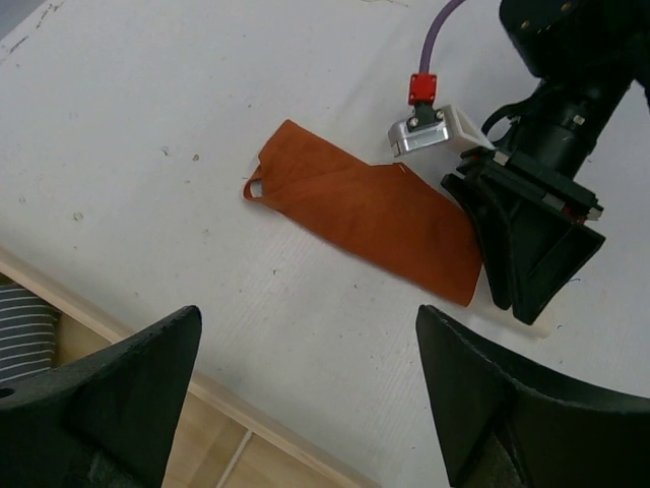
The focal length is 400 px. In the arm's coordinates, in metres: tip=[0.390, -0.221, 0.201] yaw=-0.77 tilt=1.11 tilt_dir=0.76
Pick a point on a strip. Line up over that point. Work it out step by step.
Strip: at (371, 214)
Where the gripper would land: (297, 335)
Offset right in the picture ≈ 0.063 m
Offset up in the picture ≈ 0.106 m
Picture right, in the arm's axes = (cos(yaw), sin(yaw)) = (cos(-0.77), sin(-0.77)) = (0.718, -0.696)
Picture up, in the arm's axes = (-sin(yaw), cos(yaw)) = (0.696, 0.718)
Move = offset right × picture right + offset up × picture up = 0.063 × (0.718, -0.696) + 0.106 × (0.696, 0.718) = (0.119, 0.032) m
Target = tip + move = (0.390, -0.221) + (0.119, 0.032) = (0.509, -0.189) m
Length of the move = √(0.119² + 0.032²) = 0.123 m
Lined up to begin with (within 0.02 m)? 0.123 ≥ 0.02, so no
